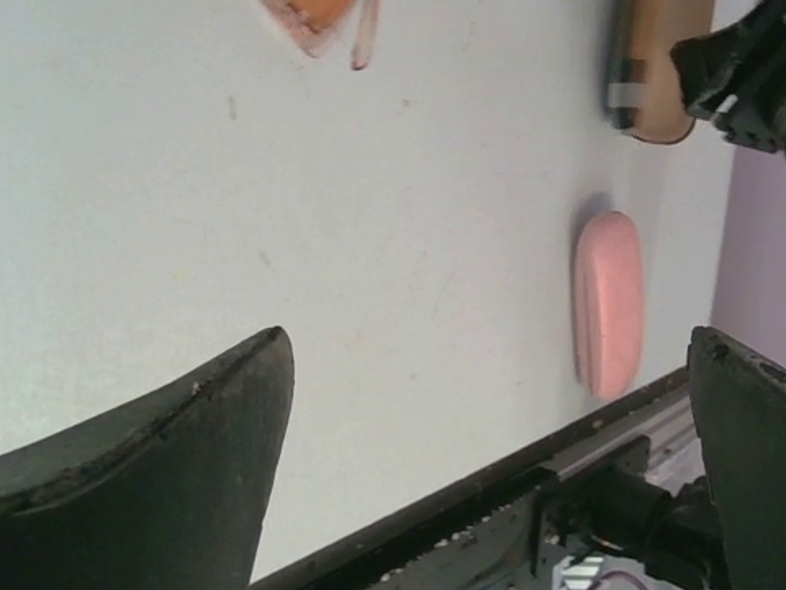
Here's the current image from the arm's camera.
What is the maximum extent of the pink case?
a) 104 mm
b) 158 mm
=> b
Please tell me the depth of the pink case as seen from the camera.
a) 1160 mm
b) 117 mm
c) 540 mm
d) 252 mm
=> c
